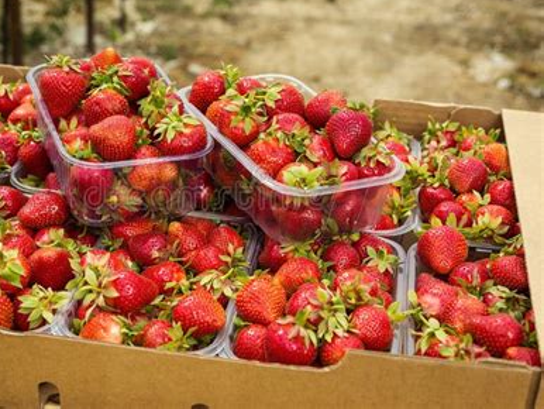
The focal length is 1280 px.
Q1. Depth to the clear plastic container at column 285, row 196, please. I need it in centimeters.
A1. It's about 93.5 cm away.

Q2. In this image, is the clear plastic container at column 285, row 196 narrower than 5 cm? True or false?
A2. false

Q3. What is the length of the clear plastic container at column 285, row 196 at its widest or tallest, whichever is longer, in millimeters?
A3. Roughly 174 mm at its longest.

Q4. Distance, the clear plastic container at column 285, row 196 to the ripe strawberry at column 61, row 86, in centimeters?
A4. Looks like 20.3 cm.

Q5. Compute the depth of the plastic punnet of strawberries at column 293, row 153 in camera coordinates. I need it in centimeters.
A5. 96.0 cm.

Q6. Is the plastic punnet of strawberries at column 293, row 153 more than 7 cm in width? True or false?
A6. true

